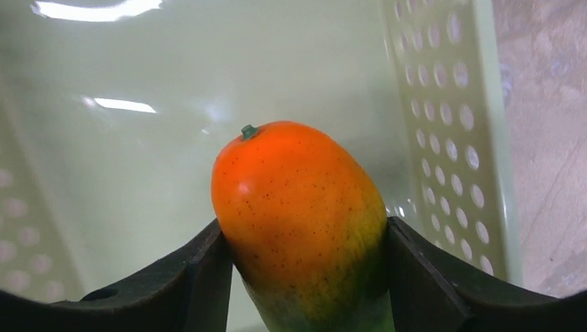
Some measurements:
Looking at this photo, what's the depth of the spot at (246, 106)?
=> 19.4 centimetres
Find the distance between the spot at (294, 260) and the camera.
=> 11.5 centimetres
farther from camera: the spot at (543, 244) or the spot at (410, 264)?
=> The spot at (543, 244)
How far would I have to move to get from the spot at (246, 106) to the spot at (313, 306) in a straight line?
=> 11.0 centimetres
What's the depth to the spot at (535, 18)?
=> 18.6 centimetres
